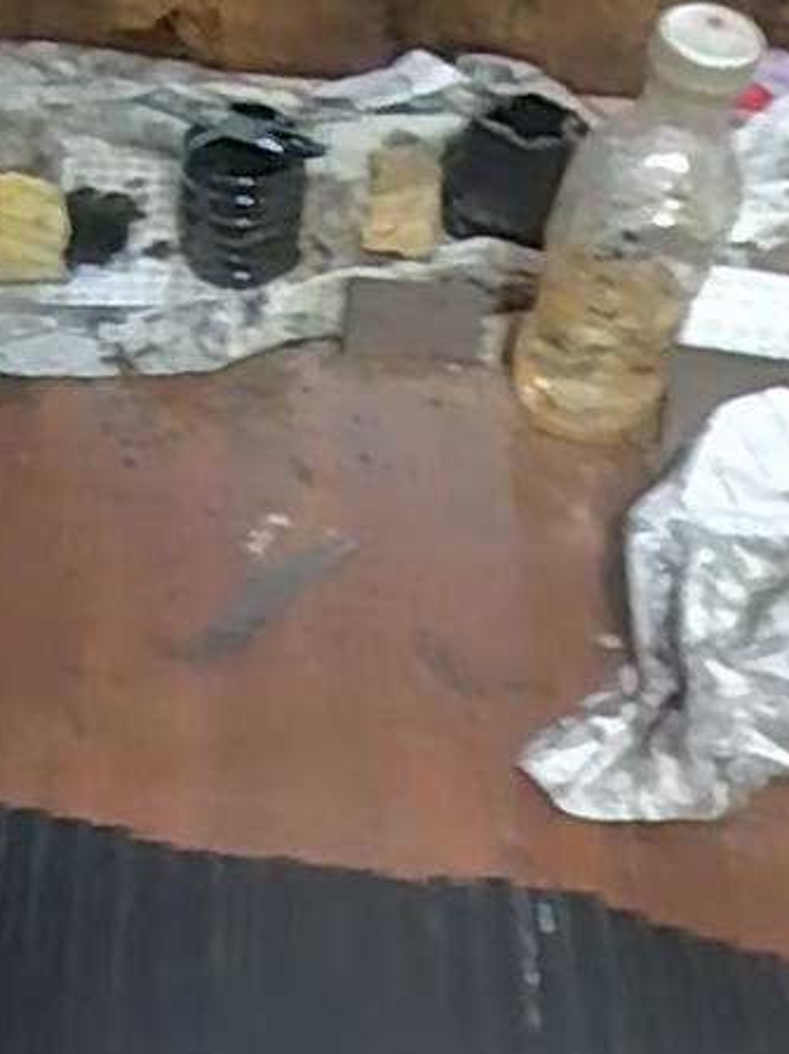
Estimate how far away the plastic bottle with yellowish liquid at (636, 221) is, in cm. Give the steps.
Edge pixels: (725, 7), (556, 437)
True size ≈ 20.1 cm
Size in the image = √((725 - 556)² + (437 - 7)²) = 462 px
Focal length ≈ 1470 px
Distance = focal length × true size / size in the image = 1470 × 20.1 / 462 = 64.0 cm
